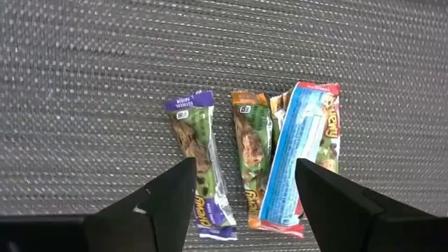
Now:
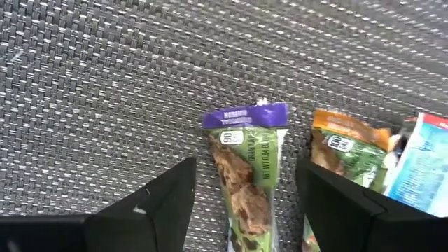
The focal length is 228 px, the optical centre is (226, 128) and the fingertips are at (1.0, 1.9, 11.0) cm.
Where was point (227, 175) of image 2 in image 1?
[182, 137]
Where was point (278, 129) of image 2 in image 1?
[209, 106]
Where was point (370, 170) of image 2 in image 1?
[266, 121]
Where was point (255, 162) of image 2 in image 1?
[196, 127]
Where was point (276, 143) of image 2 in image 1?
[207, 114]
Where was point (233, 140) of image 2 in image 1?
[183, 116]
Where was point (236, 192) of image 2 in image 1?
[188, 147]
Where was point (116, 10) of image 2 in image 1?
[100, 59]
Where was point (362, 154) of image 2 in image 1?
[256, 111]
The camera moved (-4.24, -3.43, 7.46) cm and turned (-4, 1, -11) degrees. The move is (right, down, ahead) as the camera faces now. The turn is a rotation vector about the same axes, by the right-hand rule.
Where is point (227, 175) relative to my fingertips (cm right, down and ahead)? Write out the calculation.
Match in image 1: (182, 137)
Lens distortion: small
Corrected for the turn = (182, 137) rotated by (4, -1, 11) degrees = (178, 112)
Parallax in y = 112 - 175 = -63 px
Pixels from centre = 112 - 128 = -16 px
Depth = (focal length * move down - pixels from centre * move ahead) / parallax = (228 * (-3.43) - (-16) * 7.46) / (-63) = (-782.04 - (-119.36)) / (-63) = -662.68 / (-63) = 10.5 cm
Right of the camera = (x - centre x) * depth / focal length = (227 - 226) * 10.5 / 228 = 0.0 cm
Down from the camera = (y - centre y) * depth / focal length = (175 - 128) * 10.5 / 228 = 2.2 cm
From the fingertips = (right, down, depth) - fingertips = (0.0, 2.2, 10.5) - (1.0, 1.9, 11.0) = (-1.0, 0.3, -0.5) cm
Between the fingers? yes
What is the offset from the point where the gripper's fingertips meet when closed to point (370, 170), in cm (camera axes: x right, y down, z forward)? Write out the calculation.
Match in image 1: (266, 121)
Lens distortion: small
Corrected for the turn = (266, 121) rotated by (4, -1, 11) degrees = (264, 113)
Parallax in x = 264 - 370 = -106 px
Pixels from centre = 264 - 226 = 38 px
Depth = (focal length * move right - pixels from centre * move ahead) / parallax = (228 * (-4.24) - 38 * 7.46) / (-106) = (-966.72 - 283.48) / (-106) = -1250.2 / (-106) = 11.8 cm
Right of the camera = (x - centre x) * depth / focal length = (370 - 226) * 11.8 / 228 = 7.5 cm
Down from the camera = (y - centre y) * depth / focal length = (170 - 128) * 11.8 / 228 = 2.2 cm
From the fingertips = (right, down, depth) - fingertips = (7.5, 2.2, 11.8) - (1.0, 1.9, 11.0) = (6.5, 0.3, 0.8) cm
Between the fingers? no
